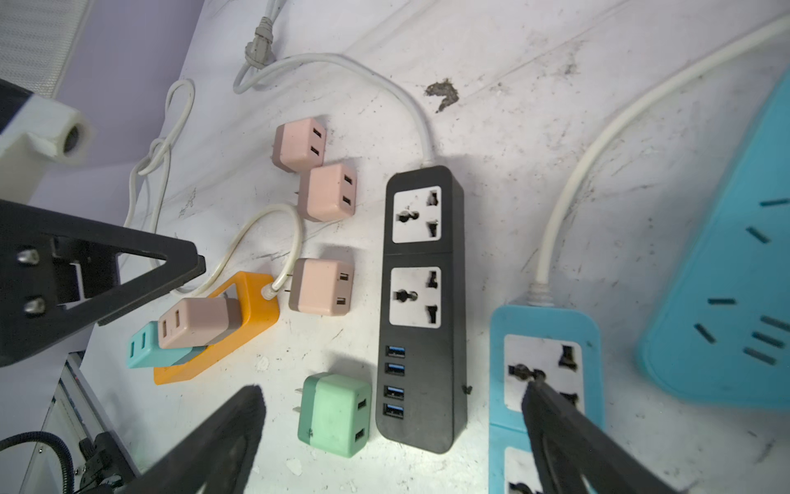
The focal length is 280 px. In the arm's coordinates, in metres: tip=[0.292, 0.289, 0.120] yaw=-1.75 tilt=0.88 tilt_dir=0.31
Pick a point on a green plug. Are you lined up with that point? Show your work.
Green plug: at (335, 397)
Spot straight below the gripper: (450, 368)
Gap right in the image ≈ -0.083 m
Gap up in the image ≈ -0.023 m
Image right, in the arm's axes = (cos(yaw), sin(yaw)) = (cos(-1.75), sin(-1.75)) = (-0.178, -0.984)
Image up, in the arm's axes = (-sin(yaw), cos(yaw)) = (0.984, -0.178)
Move = gap right × image right + gap up × image up = -0.083 × (-0.178, -0.984) + (-0.023) × (0.984, -0.178) = (-0.008, 0.086) m
Target = tip + move = (0.292, 0.289) + (-0.008, 0.086) = (0.284, 0.375) m
Length of the move = √((-0.008)² + 0.086²) = 0.086 m
Lined up (within 0.02 m)? 0.086 ≥ 0.02, so no
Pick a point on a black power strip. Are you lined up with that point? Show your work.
Black power strip: at (421, 410)
Spot straight below the gripper: (450, 368)
Gap right in the image ≈ -0.019 m
Gap up in the image ≈ -0.022 m
Image right, in the arm's axes = (cos(yaw), sin(yaw)) = (cos(-1.75), sin(-1.75)) = (-0.178, -0.984)
Image up, in the arm's axes = (-sin(yaw), cos(yaw)) = (0.984, -0.178)
Move = gap right × image right + gap up × image up = -0.019 × (-0.178, -0.984) + (-0.022) × (0.984, -0.178) = (-0.018, 0.023) m
Target = tip + move = (0.292, 0.289) + (-0.018, 0.023) = (0.274, 0.312) m
Length of the move = √((-0.018)² + 0.023²) = 0.029 m
Lined up (within 0.02 m)? 0.029 ≥ 0.02, so no
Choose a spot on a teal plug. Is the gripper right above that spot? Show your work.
Teal plug: at (144, 352)
Spot straight below the gripper: (450, 368)
Gap right in the image ≈ -0.236 m
Gap up in the image ≈ 0.002 m
Image right, in the arm's axes = (cos(yaw), sin(yaw)) = (cos(-1.75), sin(-1.75)) = (-0.178, -0.984)
Image up, in the arm's axes = (-sin(yaw), cos(yaw)) = (0.984, -0.178)
Move = gap right × image right + gap up × image up = -0.236 × (-0.178, -0.984) + 0.002 × (0.984, -0.178) = (0.044, 0.232) m
Target = tip + move = (0.292, 0.289) + (0.044, 0.232) = (0.336, 0.521) m
Length of the move = √(0.044² + 0.232²) = 0.236 m
Lined up (within 0.02 m)? 0.236 ≥ 0.02, so no
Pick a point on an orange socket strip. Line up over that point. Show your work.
Orange socket strip: at (259, 309)
Spot straight below the gripper: (450, 368)
Gap right in the image ≈ -0.177 m
Gap up in the image ≈ 0.034 m
Image right, in the arm's axes = (cos(yaw), sin(yaw)) = (cos(-1.75), sin(-1.75)) = (-0.178, -0.984)
Image up, in the arm's axes = (-sin(yaw), cos(yaw)) = (0.984, -0.178)
Move = gap right × image right + gap up × image up = -0.177 × (-0.178, -0.984) + 0.034 × (0.984, -0.178) = (0.065, 0.168) m
Target = tip + move = (0.292, 0.289) + (0.065, 0.168) = (0.357, 0.457) m
Length of the move = √(0.065² + 0.168²) = 0.180 m
Already lined up (within 0.02 m)? 0.180 ≥ 0.02, so no
